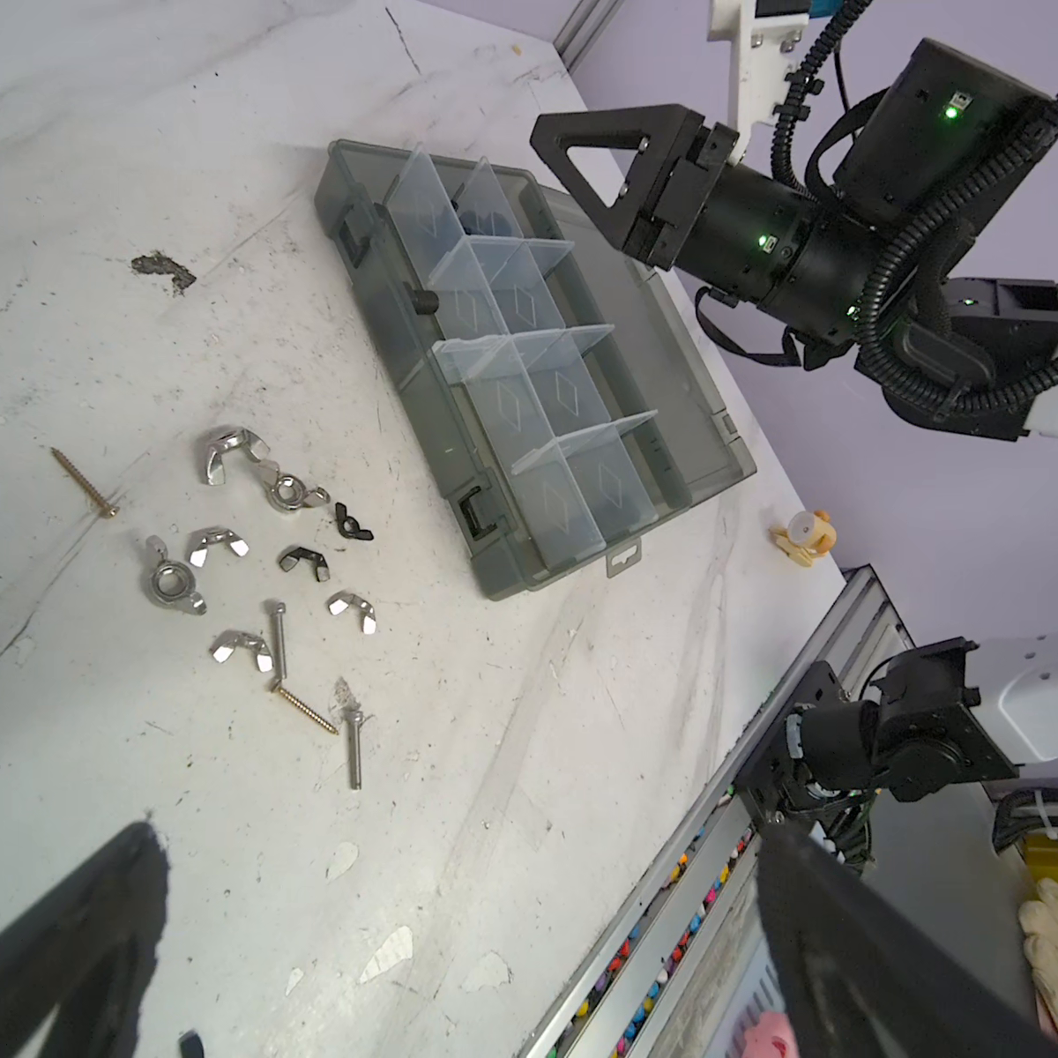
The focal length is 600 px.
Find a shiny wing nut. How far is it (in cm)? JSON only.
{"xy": [346, 600], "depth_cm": 32.7}
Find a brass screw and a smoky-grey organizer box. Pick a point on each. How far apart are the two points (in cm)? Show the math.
Brass screw: pixel (63, 460), depth ≈ 27.3 cm
Smoky-grey organizer box: pixel (563, 406), depth ≈ 45.1 cm
Gap across the image ≈ 26.3 cm
Depth gap = 45.1 − 27.3 = 17.8 cm
Distance = √(gap across the image² + depth gap²) = √(26.3² + 17.8²) = 31.8 cm
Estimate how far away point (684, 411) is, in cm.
60.1
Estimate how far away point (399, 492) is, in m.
0.38
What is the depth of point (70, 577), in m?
0.26
